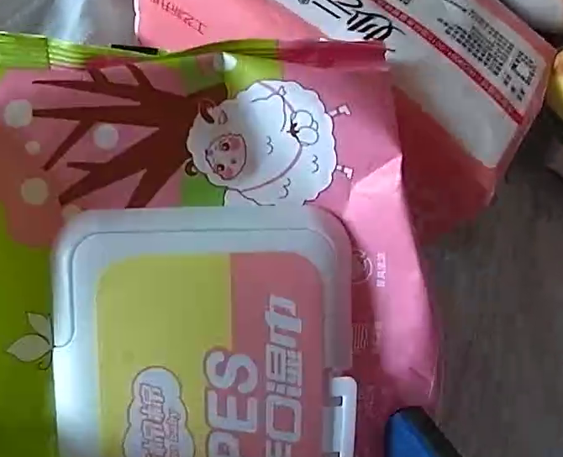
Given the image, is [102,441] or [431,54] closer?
[102,441]

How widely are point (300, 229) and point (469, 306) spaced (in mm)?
76

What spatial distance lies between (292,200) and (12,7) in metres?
0.128

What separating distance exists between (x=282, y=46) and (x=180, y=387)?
7.7 cm

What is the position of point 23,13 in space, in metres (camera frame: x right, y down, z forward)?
(-0.086, -0.077, 0.153)

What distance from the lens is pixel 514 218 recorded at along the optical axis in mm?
171

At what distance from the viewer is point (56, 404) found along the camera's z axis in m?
0.090

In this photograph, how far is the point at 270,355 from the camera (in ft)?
0.328

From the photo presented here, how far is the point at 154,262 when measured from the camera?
9.8 cm

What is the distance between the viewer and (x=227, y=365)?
9.8 cm

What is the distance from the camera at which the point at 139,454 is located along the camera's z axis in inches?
3.58

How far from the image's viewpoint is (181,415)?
0.094 meters

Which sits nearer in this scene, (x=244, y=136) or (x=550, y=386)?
(x=244, y=136)

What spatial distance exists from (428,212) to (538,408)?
0.075m

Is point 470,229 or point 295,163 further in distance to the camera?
point 470,229

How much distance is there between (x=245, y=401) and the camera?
3.83 inches

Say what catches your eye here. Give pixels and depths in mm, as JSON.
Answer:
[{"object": "wipes pack", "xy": [181, 334], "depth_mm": 97}, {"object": "pink tissue packet", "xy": [357, 7], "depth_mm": 139}]

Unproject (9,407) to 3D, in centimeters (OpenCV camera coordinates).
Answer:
(-5.4, 3.6, 9.0)
